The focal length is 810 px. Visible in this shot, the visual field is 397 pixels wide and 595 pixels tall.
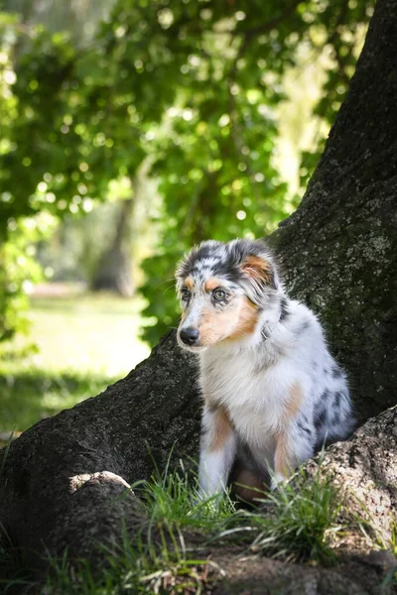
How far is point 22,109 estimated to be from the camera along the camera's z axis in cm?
1004

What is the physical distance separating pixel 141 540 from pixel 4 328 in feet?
32.8

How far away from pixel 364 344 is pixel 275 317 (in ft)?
2.36

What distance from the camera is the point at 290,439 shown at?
12.4ft

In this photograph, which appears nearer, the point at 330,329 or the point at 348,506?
the point at 348,506

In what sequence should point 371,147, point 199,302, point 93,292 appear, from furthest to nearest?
point 93,292 > point 371,147 > point 199,302

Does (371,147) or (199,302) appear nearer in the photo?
(199,302)

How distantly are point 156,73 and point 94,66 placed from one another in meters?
0.70

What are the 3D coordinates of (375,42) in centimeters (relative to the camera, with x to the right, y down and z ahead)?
(114, -165, 522)

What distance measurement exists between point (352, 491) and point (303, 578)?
521 mm

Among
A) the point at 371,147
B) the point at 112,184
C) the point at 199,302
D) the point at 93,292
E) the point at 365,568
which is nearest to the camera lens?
the point at 365,568

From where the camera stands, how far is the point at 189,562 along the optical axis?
2902mm

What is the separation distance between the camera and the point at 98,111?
9867 mm

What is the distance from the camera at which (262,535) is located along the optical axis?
10.1ft

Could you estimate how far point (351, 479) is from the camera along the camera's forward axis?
3.37 metres

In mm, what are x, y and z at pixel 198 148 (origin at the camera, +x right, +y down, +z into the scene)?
(-6, -1763, 9562)

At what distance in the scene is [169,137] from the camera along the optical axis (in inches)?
414

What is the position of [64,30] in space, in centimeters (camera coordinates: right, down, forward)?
(-349, -694, 2103)

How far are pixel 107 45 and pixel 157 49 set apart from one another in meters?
0.82

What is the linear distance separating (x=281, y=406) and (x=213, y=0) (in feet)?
23.1

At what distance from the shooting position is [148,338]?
29.9 ft

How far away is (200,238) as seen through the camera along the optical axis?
963 centimetres

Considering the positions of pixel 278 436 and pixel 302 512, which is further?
pixel 278 436
